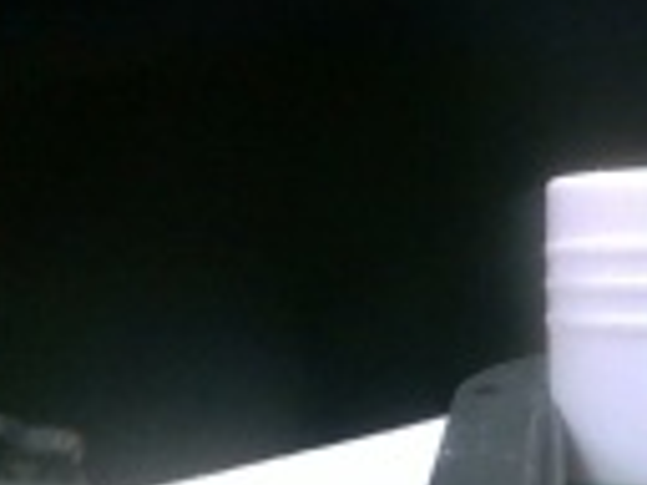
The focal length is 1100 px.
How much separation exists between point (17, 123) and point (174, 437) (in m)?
0.252

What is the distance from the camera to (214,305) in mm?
883

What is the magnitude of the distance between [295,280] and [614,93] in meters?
0.322

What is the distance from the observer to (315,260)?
35.47 inches

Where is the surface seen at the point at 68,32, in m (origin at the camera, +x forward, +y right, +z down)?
(0.824, -0.163, -0.138)

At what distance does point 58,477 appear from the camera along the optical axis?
0.316 meters

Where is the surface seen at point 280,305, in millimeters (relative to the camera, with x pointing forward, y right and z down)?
(899, -30, 51)

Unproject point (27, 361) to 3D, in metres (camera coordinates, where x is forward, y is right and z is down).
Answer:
(0.853, -0.204, 0.088)

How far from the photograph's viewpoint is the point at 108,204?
0.846m

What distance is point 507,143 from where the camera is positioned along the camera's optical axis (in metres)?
0.937

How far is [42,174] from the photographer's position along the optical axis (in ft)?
2.731

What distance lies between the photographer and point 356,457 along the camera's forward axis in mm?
481

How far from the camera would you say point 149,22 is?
838 mm

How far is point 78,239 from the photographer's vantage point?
0.844m
